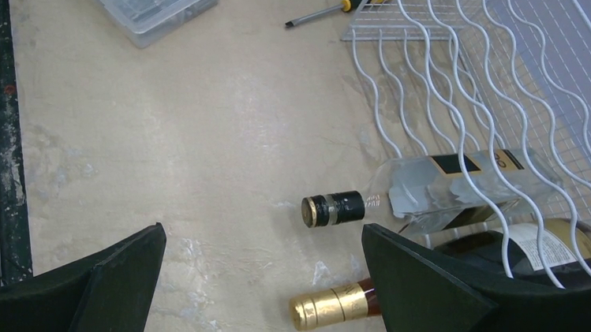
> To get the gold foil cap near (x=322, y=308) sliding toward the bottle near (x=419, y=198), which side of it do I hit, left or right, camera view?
left
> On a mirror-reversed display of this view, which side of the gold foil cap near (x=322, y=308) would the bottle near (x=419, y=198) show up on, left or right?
left
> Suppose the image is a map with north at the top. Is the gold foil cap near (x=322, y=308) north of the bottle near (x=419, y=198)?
no
